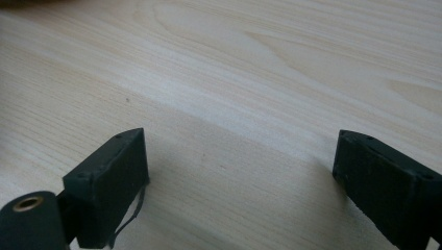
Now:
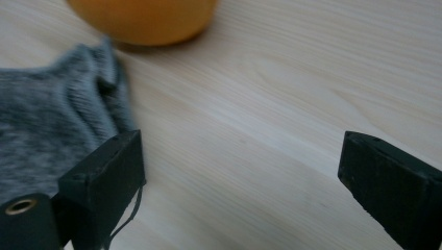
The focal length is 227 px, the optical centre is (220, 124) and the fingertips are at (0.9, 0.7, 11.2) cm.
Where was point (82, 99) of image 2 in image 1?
out of view
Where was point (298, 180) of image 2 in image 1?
[193, 139]
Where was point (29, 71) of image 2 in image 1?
out of view
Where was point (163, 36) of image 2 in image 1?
out of view
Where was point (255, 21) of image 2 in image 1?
out of view
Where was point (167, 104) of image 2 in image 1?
[35, 65]
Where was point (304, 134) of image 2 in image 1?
[206, 85]
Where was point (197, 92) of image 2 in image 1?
[78, 48]
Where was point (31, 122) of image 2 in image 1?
out of view
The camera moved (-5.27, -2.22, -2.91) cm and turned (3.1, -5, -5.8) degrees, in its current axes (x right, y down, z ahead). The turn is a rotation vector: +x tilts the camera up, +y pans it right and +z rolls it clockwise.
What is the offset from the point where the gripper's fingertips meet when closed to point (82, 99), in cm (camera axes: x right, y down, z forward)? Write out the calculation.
Same point in image 1: out of view, so can't triangulate
Estimated depth: about 15.3 cm
Right of the camera = (x - centre x) * depth / focal length = (82 - 220) * 15.3 / 227 = -9.3 cm
Down from the camera = (y - centre y) * depth / focal length = (99 - 124) * 15.3 / 227 = -1.7 cm
From the fingertips = (right, down, depth) - fingertips = (-9.3, -1.7, 15.3) - (0.9, 0.7, 11.2) = (-10.2, -2.4, 4.1) cm
Between the fingers? no
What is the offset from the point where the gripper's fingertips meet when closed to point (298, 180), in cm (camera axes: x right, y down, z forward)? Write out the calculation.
Same point in image 1: (193, 139)
Lens distortion: small
With the camera's turn undone = (193, 139) rotated by (-3.1, 5, 5.8) degrees = (211, 149)
Shift in x = 211 - 298 = -87 px
Pixels from centre = 211 - 220 = -9 px
Depth = (focal length * move right - pixels from centre * move ahead) / shift = (227 * (-5.27) - (-9) * (-2.91)) / (-87) = (-1196.29 - 26.19) / (-87) = -1222.48 / (-87) = 14.1 cm
Right of the camera = (x - centre x) * depth / focal length = (298 - 220) * 14.1 / 227 = 4.8 cm
Down from the camera = (y - centre y) * depth / focal length = (180 - 124) * 14.1 / 227 = 3.5 cm
From the fingertips = (right, down, depth) - fingertips = (4.8, 3.5, 14.1) - (0.9, 0.7, 11.2) = (3.9, 2.8, 2.9) cm
Between the fingers? no
